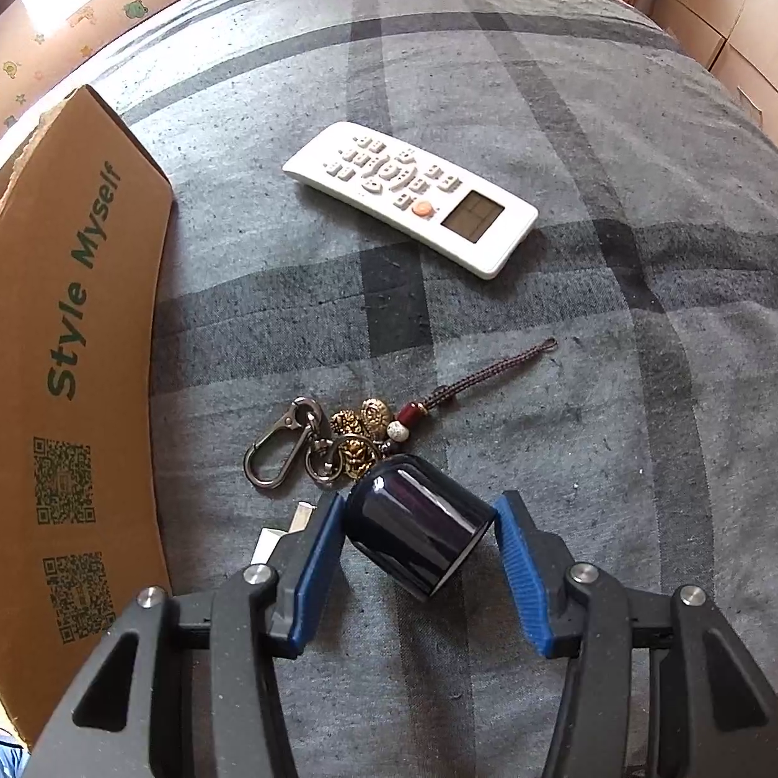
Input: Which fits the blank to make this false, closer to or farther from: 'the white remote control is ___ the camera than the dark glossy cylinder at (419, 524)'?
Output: closer to
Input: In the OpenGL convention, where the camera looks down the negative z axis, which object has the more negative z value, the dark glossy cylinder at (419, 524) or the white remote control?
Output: the white remote control
